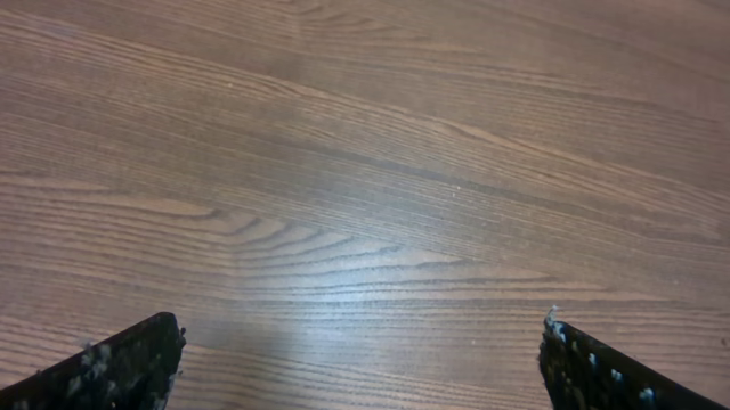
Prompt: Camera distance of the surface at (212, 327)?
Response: 32.0 cm

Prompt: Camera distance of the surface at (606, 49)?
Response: 54.5 cm

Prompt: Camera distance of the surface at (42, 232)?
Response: 31.5 cm

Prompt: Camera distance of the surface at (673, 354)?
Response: 40.5 cm

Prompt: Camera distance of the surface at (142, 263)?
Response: 32.4 cm

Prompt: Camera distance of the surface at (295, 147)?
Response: 38.9 cm

